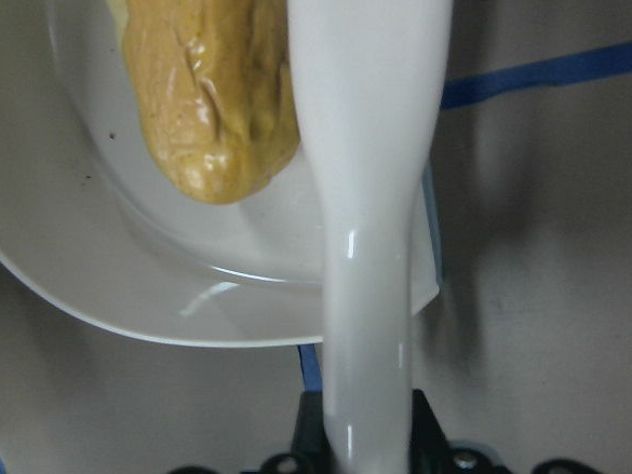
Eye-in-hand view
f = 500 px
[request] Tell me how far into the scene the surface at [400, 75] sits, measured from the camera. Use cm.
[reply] 11.5
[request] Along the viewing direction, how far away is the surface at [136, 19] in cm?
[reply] 14.7
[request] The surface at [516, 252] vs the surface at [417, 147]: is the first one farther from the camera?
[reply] Yes.
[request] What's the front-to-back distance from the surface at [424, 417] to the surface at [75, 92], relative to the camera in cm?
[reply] 7.8
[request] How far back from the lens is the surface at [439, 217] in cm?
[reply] 19.9
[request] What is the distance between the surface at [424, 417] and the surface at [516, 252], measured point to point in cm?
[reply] 8.6
